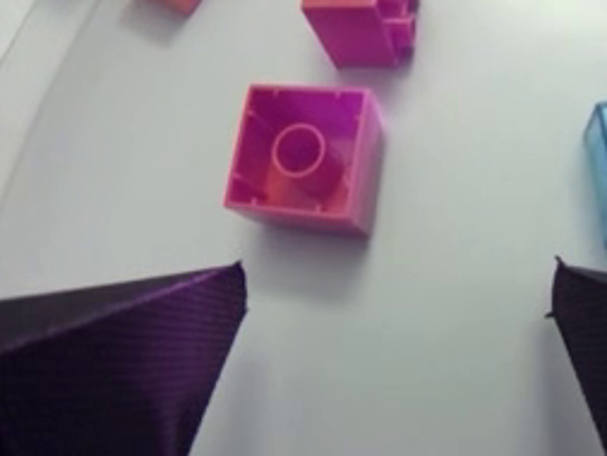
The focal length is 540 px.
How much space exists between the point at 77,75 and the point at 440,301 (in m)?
0.150

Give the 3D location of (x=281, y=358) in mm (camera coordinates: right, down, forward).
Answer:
(-6, 34, 141)

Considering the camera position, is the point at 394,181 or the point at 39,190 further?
the point at 39,190

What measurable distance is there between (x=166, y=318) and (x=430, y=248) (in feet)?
0.240

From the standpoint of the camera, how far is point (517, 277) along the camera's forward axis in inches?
4.91

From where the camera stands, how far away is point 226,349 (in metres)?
0.111

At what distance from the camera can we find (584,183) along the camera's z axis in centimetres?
12.2

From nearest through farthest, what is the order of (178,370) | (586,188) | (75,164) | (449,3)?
(178,370), (586,188), (449,3), (75,164)

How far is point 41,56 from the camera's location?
0.644 feet

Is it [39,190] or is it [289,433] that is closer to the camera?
[289,433]

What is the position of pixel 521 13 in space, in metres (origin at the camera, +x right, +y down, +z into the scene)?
(0.061, -0.060, 0.135)

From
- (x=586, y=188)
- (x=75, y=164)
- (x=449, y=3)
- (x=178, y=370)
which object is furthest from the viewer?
(x=75, y=164)

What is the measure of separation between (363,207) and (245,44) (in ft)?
0.231

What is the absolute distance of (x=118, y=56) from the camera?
0.594 ft

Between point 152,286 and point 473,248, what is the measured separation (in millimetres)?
80

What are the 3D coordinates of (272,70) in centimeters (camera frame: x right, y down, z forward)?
(-1.0, -4.7, 15.8)

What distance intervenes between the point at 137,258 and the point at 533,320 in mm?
113

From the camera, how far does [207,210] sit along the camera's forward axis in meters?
0.156

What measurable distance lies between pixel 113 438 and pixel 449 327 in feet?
0.281

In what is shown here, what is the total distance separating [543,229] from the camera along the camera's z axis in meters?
0.124

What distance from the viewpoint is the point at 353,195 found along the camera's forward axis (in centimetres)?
12.1

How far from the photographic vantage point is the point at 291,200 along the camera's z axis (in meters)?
0.131

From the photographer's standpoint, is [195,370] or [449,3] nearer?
[195,370]
